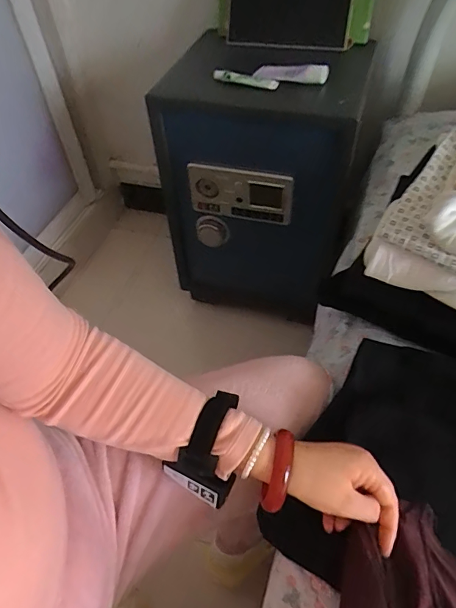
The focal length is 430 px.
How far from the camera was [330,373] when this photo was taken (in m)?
0.578

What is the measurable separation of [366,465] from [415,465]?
0.269 ft

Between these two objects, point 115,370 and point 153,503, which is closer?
point 115,370

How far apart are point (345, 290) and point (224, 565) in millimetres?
580

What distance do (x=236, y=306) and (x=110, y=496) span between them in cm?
70.3

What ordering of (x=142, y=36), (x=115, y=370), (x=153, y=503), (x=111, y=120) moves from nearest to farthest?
(x=115, y=370), (x=153, y=503), (x=142, y=36), (x=111, y=120)

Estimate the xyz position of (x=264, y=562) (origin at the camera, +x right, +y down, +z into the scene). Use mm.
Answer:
(67, 477, 800)

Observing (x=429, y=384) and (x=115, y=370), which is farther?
(x=429, y=384)

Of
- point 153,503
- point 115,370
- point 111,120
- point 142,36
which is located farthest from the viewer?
point 111,120

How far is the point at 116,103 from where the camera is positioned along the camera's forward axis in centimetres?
115.1

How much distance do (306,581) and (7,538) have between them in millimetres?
287

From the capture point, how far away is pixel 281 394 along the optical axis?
1.634 feet

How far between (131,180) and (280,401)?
1.080 metres

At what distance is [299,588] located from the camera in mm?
429

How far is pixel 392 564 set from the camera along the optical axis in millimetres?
373

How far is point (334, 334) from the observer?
0.624 metres

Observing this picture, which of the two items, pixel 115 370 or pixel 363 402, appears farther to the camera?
pixel 363 402

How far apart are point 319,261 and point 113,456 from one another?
1.876 ft

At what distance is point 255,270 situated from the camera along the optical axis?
990mm

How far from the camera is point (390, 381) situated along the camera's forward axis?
0.500 meters

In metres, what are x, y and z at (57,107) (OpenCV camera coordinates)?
(-0.436, -0.502, 1.107)

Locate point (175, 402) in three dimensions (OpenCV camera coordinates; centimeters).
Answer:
(-4.8, 9.0, 39.3)

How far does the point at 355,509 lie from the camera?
36.6cm
